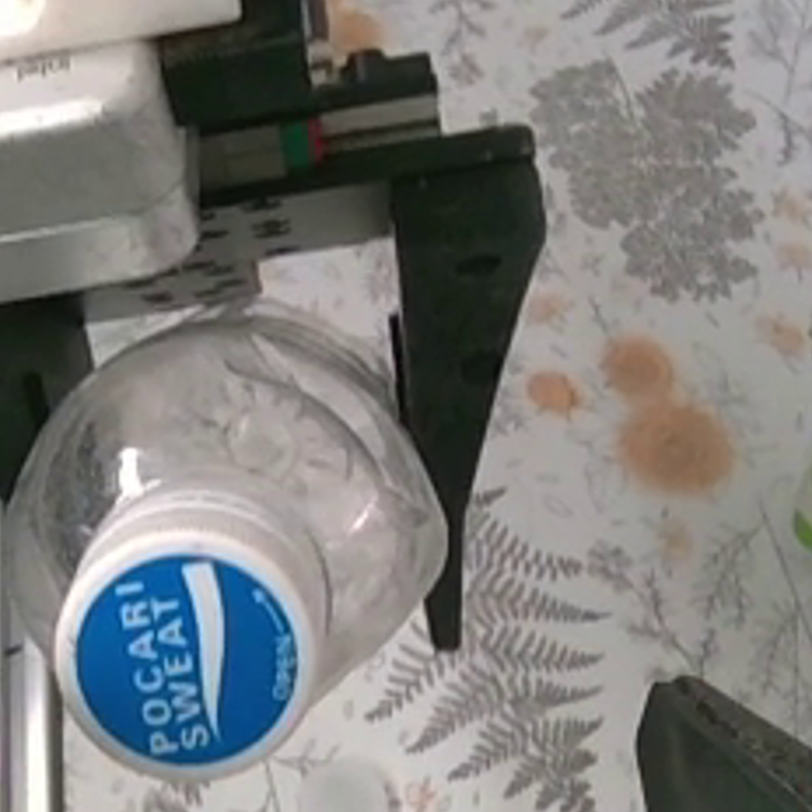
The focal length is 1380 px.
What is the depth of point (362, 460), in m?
0.199
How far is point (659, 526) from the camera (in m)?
0.549
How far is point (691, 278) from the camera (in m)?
0.612
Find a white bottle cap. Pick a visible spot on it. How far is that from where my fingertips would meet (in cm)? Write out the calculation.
Where the fingertips would meet: pixel (312, 704), depth ≈ 14.9 cm
White bottle cap: pixel (194, 617), depth ≈ 14.9 cm
Ahead = object depth - fingertip depth = 14.9 - 14.9 = 0.0 cm
Right of the fingertips ≈ -1.3 cm
Down from the fingertips ≈ -0.9 cm
Straight-line distance = √(ahead² + right² + down²) = √(0.0² + (-1.3)² + (-0.9)²) = 1.6 cm
